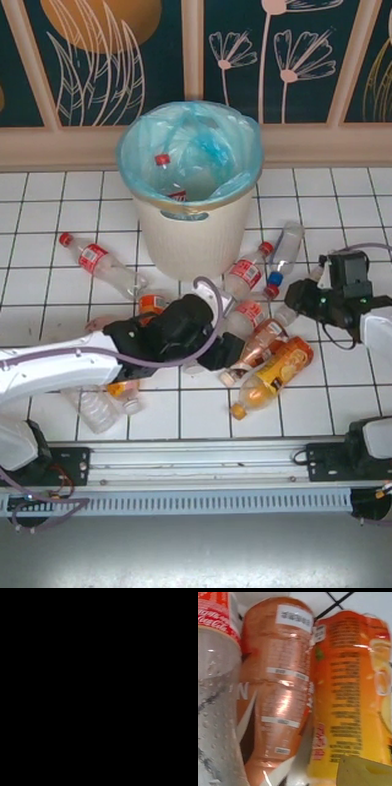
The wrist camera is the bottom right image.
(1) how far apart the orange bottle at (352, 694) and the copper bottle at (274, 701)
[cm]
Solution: 5.7 centimetres
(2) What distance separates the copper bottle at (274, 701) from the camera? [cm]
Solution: 17.5 centimetres
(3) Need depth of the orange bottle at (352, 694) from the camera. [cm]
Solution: 19.9 centimetres
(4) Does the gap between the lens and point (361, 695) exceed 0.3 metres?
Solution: no
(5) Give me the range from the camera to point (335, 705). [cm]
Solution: 20.1 centimetres
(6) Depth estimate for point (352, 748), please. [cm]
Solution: 18.9 centimetres
